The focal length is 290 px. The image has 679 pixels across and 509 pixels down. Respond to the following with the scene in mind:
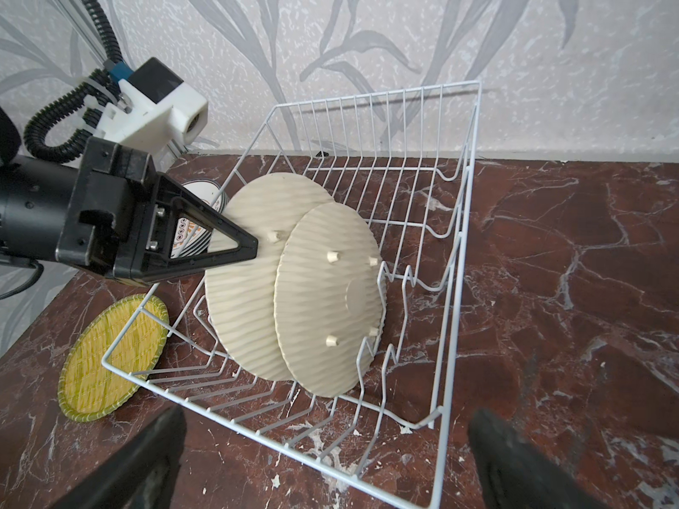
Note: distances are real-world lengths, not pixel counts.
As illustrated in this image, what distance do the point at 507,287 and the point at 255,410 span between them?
33.1cm

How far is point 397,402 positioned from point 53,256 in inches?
12.22

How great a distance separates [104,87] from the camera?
0.617 feet

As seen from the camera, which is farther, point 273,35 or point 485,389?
point 273,35

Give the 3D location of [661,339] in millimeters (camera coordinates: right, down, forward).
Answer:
(307, 76, 290)

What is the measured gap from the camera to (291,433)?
0.314 metres

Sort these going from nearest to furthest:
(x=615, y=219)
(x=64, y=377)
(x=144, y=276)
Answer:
(x=144, y=276)
(x=615, y=219)
(x=64, y=377)

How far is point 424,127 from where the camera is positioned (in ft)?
1.690

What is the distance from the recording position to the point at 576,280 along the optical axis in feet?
1.110

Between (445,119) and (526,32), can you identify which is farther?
(445,119)

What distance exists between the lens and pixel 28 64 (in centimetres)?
52.0

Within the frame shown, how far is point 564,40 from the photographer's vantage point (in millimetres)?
376

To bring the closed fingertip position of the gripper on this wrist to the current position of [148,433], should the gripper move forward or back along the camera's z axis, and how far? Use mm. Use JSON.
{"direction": "back", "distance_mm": 18}

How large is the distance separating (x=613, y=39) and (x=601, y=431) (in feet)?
1.337

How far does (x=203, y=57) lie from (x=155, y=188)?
0.532 meters

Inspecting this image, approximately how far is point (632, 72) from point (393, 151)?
1.042 ft

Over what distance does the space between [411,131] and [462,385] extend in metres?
0.404

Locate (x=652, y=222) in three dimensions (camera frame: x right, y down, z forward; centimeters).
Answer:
(36.5, -3.5, 35.6)

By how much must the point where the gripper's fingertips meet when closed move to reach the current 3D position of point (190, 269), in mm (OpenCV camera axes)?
(-96, -42, 92)

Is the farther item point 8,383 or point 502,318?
point 8,383

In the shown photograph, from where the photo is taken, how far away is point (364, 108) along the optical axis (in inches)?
20.84

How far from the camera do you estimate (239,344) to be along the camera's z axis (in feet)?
0.711

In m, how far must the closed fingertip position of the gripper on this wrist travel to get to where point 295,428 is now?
0.261

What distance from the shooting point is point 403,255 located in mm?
410

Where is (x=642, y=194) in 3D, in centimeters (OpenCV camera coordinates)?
(37.6, -6.9, 37.8)

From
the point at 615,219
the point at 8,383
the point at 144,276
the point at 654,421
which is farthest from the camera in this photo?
the point at 8,383

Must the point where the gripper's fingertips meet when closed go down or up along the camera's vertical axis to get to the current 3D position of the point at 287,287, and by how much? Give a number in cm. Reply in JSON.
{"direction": "up", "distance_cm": 2.6}
